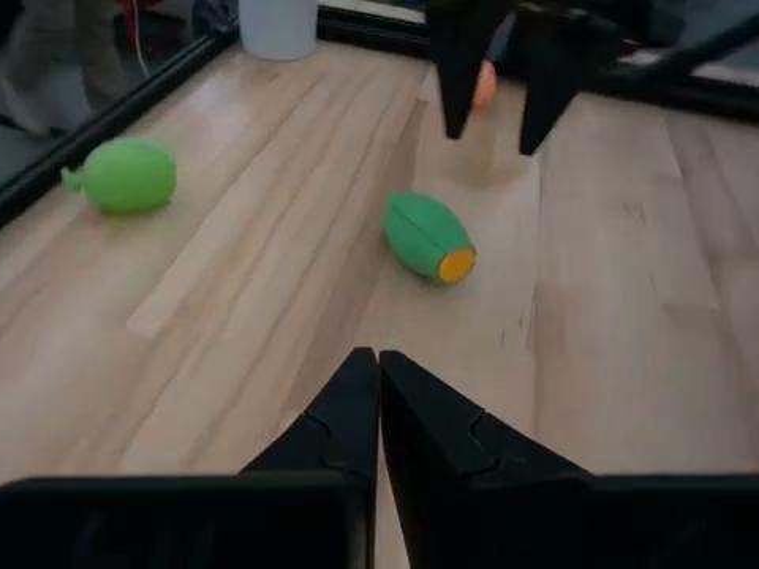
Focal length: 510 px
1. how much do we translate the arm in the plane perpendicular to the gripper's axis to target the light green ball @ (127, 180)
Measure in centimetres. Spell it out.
Left sixteen centimetres, up zero centimetres.
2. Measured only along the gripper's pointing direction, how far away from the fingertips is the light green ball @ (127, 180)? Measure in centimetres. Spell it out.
Twenty-nine centimetres.
